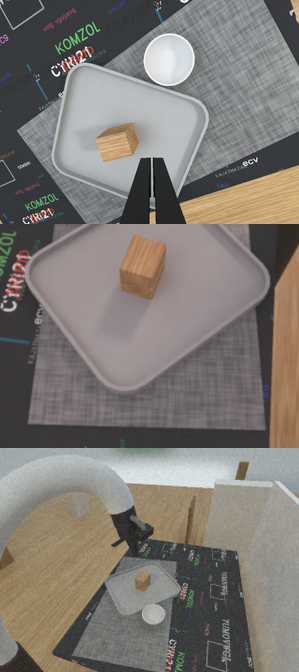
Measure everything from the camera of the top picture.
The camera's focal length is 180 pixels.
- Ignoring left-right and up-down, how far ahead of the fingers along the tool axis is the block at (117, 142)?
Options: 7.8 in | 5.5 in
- 7.8 in
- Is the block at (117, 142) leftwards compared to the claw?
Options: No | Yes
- Yes
